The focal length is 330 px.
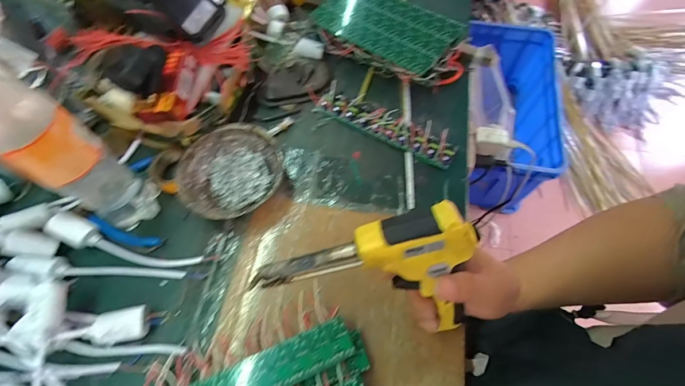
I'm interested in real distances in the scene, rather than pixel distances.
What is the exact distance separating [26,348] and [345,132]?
1.384 ft

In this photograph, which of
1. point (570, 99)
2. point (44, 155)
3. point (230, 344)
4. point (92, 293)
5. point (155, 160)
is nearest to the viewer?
point (44, 155)

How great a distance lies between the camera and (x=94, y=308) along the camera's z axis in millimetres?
371

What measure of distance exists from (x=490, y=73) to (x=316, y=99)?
281 millimetres

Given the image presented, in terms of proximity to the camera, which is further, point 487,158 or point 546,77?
point 546,77

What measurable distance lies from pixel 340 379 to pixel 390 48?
40.8 centimetres

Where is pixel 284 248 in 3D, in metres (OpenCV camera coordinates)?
(-0.068, 0.065, 0.393)

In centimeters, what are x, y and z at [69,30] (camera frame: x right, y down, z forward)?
(-44.2, -26.2, 53.8)

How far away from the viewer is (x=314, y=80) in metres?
0.500

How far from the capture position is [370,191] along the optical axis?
0.429 metres

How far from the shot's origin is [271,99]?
19.40 inches

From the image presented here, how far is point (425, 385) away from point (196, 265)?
0.918ft

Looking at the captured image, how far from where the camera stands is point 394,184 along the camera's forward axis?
0.430 m

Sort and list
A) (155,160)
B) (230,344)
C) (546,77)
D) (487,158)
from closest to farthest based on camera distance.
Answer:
(230,344) < (155,160) < (487,158) < (546,77)

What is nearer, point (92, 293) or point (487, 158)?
point (92, 293)

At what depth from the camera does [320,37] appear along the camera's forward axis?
1.650ft

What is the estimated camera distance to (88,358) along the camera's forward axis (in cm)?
34.3

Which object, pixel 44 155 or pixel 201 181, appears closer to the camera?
pixel 44 155

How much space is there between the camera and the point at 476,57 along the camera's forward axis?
1.661ft

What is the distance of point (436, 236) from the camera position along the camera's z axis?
0.246 metres

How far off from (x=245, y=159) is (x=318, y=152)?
0.324ft

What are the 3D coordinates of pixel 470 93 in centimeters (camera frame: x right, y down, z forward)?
(20.2, -15.6, 52.5)

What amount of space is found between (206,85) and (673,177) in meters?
1.842
